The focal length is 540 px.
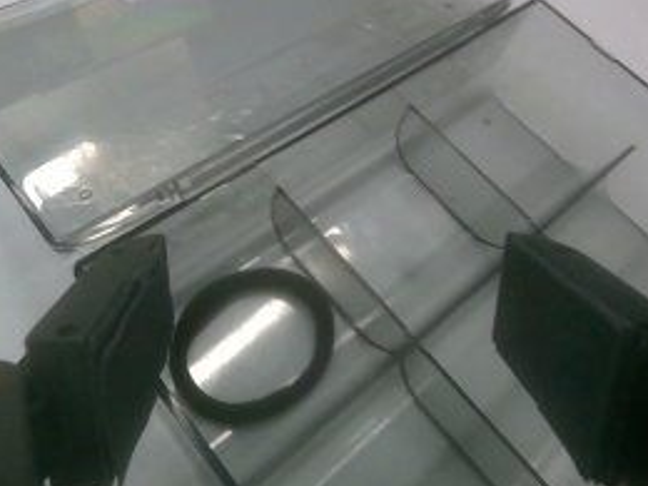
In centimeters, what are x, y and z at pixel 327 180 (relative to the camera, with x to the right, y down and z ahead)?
(0.1, -2.2, 19.4)

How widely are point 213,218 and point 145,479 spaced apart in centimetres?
7.2

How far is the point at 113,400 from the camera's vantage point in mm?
68

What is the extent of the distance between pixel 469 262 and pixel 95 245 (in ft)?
0.41

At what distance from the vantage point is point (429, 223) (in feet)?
0.64

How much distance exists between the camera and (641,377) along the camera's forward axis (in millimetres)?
73

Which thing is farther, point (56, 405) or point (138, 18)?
point (138, 18)

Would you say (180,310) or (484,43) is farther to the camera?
(484,43)

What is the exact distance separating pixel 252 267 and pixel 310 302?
0.069 feet

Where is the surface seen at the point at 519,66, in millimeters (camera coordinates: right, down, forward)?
(76, -69, 217)

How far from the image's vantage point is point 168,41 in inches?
8.04

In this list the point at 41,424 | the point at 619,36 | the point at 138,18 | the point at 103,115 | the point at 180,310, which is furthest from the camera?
the point at 619,36

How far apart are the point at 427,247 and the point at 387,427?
0.06m

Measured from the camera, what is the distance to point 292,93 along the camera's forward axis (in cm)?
17.6

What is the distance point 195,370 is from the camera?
0.15m

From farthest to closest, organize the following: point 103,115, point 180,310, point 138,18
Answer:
1. point 138,18
2. point 103,115
3. point 180,310

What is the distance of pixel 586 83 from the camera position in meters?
0.20

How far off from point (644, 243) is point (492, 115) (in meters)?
0.07

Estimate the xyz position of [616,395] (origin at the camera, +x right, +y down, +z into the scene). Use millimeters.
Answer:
(39, 20, 75)

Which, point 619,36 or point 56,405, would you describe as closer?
point 56,405

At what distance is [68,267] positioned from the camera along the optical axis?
15.9 centimetres

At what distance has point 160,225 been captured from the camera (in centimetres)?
12.9

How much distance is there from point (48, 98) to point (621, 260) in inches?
8.48
